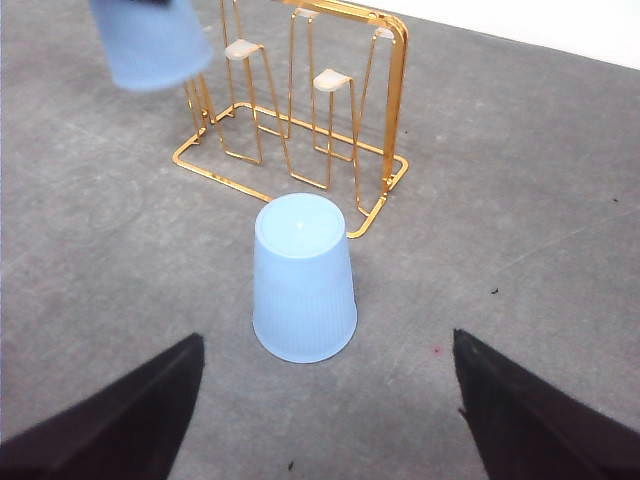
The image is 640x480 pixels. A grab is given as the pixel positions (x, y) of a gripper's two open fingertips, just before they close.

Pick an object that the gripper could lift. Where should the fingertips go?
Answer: [[238, 270], [365, 262]]

